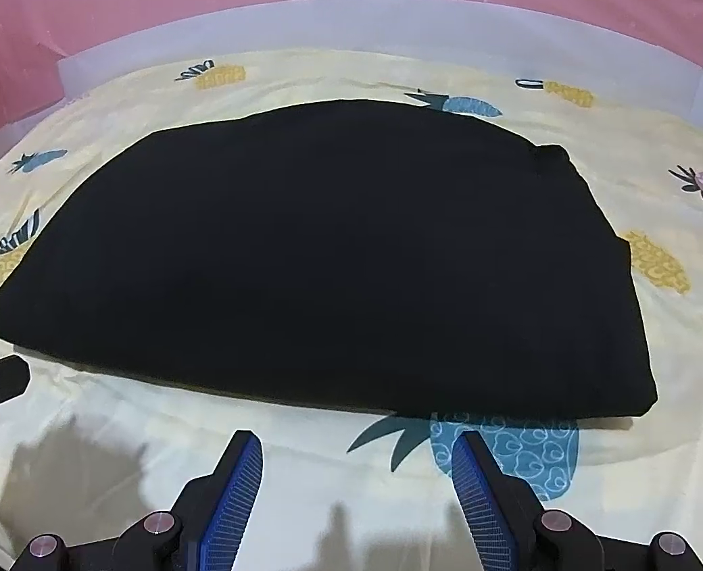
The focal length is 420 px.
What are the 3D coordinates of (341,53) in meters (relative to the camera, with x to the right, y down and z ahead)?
(-0.022, -0.512, 0.816)

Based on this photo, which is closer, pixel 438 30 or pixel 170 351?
pixel 170 351

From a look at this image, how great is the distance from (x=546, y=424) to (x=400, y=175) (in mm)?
224

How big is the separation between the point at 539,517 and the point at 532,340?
0.179m

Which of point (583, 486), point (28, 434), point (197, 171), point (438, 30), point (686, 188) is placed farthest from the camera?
point (438, 30)

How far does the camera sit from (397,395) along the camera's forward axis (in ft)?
0.768

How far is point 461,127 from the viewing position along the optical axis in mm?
403

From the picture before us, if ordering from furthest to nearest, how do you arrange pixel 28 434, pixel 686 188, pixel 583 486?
pixel 686 188 → pixel 28 434 → pixel 583 486

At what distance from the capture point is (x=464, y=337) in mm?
239

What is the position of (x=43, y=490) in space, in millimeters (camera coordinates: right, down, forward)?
(-218, 135, 206)

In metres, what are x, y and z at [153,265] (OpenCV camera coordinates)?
(-0.140, -0.017, 0.273)

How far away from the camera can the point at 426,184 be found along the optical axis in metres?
0.331

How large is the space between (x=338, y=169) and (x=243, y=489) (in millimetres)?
292

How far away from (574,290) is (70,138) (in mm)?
906

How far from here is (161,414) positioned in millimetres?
256

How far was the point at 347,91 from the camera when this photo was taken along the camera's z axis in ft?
2.235

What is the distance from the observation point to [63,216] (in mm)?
336

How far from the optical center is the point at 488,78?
0.749 m

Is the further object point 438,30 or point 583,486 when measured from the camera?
point 438,30

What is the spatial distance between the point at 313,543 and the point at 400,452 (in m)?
0.078

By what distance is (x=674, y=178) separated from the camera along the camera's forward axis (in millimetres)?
541

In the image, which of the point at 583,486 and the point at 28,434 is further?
the point at 28,434

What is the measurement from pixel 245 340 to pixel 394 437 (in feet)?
0.366
